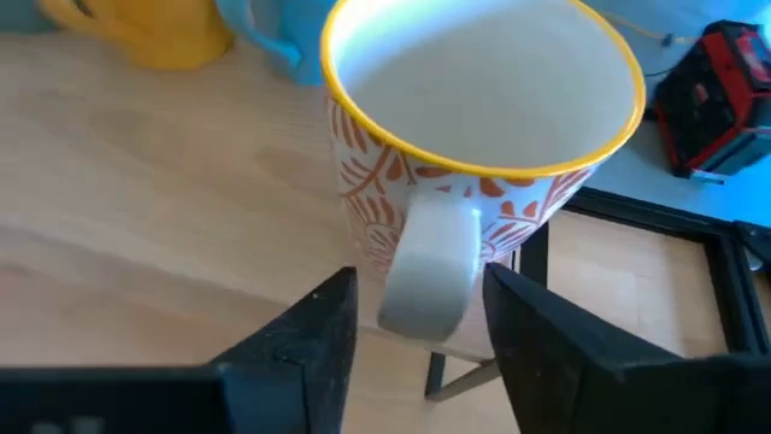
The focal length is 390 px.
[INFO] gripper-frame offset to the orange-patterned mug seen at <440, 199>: 0 centimetres to the right; 3 centimetres up; 1 centimetre back
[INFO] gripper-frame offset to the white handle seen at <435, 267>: 0 centimetres to the right; 2 centimetres up; 2 centimetres back
